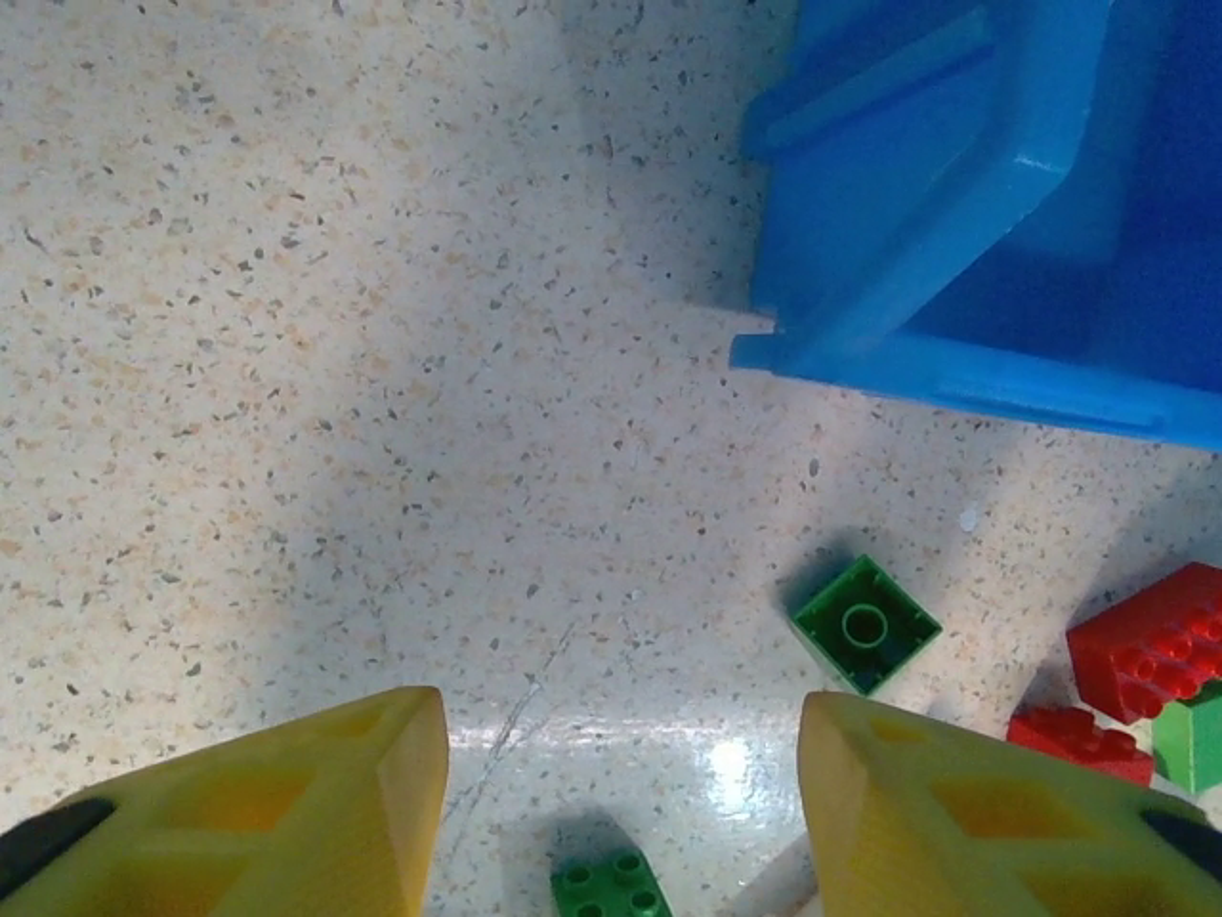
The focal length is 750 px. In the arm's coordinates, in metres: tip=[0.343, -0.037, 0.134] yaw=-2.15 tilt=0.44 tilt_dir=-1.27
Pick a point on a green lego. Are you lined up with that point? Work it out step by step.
Green lego: pixel (863, 621)
Spot straight below the gripper: (498, 522)
Offset right in the image ~ 0.108 m
Offset up in the image ~ -0.034 m
Image right, in the arm's axes = (cos(yaw), sin(yaw)) = (cos(-2.15), sin(-2.15)) = (-0.547, -0.837)
Image up, in the arm's axes = (-sin(yaw), cos(yaw)) = (0.837, -0.547)
Move = offset right * image right + offset up * image up = 0.108 * (-0.547, -0.837) + (-0.034) * (0.837, -0.547) = (-0.088, -0.072) m
New position = tip + move = (0.343, -0.037) + (-0.088, -0.072) = (0.255, -0.109) m
Distance to move = sqrt((-0.088)**2 + (-0.072)**2) = 0.114 m
Lined up (within 0.02 m)? 0.114 >= 0.02, so no
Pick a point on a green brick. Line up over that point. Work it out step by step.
Green brick: pixel (1190, 725)
Spot straight below the gripper: (498, 522)
Offset right in the image ~ 0.254 m
Offset up in the image ~ -0.090 m
Image right, in the arm's axes = (cos(yaw), sin(yaw)) = (cos(-2.15), sin(-2.15)) = (-0.547, -0.837)
Image up, in the arm's axes = (-sin(yaw), cos(yaw)) = (0.837, -0.547)
Move = offset right * image right + offset up * image up = 0.254 * (-0.547, -0.837) + (-0.090) * (0.837, -0.547) = (-0.214, -0.163) m
New position = tip + move = (0.343, -0.037) + (-0.214, -0.163) = (0.129, -0.200) m
Distance to move = sqrt((-0.214)**2 + (-0.163)**2) = 0.269 m
Lined up before moving (within 0.02 m)? 0.269 >= 0.02, so no
